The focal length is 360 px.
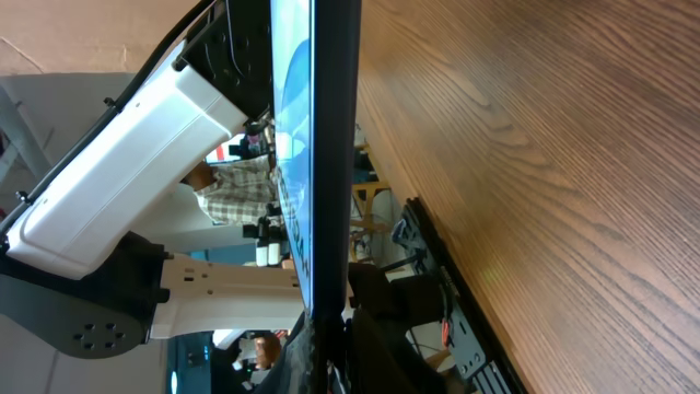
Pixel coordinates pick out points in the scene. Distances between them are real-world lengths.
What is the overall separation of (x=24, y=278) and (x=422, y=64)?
49.3 centimetres

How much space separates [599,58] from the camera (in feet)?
0.873

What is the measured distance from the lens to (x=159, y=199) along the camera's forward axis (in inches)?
9.75

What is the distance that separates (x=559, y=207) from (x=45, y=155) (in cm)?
438.0

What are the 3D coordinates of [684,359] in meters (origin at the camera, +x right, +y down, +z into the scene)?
(0.221, 0.108, 0.232)

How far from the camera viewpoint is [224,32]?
197 millimetres

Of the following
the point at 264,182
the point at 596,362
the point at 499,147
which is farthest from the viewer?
the point at 264,182

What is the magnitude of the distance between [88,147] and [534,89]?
1.196ft

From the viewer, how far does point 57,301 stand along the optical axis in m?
0.250

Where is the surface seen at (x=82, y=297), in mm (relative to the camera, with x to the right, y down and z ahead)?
(-192, 74, 256)

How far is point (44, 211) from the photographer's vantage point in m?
0.235

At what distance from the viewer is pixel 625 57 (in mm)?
249

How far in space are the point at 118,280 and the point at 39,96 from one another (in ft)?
13.379

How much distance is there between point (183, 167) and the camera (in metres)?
0.237

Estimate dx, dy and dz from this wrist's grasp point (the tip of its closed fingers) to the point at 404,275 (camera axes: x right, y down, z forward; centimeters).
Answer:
(9.8, 10.1, 50.7)

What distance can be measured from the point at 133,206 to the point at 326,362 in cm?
22.9

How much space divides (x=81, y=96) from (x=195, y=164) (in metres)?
4.015

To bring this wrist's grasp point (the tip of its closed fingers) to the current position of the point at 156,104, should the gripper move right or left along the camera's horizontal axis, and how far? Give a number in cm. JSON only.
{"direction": "left", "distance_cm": 11.4}

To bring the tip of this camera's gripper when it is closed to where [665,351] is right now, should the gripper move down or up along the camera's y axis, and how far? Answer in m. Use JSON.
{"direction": "down", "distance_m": 0.072}

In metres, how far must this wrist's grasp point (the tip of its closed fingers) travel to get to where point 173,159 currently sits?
0.187

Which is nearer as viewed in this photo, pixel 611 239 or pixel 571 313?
pixel 611 239

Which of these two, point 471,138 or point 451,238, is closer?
point 471,138

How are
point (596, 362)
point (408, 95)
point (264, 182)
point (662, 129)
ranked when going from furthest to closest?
point (264, 182), point (408, 95), point (596, 362), point (662, 129)

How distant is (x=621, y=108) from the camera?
25.4 cm

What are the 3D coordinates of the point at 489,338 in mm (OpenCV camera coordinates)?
(166, 166, 410)

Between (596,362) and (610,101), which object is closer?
(610,101)

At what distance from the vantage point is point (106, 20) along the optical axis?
602 millimetres
